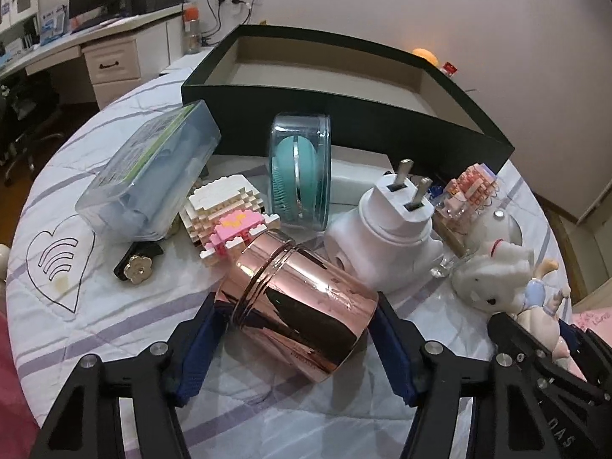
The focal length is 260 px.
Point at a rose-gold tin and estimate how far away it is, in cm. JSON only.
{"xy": [307, 312], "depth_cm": 8.8}
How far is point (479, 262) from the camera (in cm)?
11.8
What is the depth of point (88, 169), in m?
0.154
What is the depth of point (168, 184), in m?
0.116
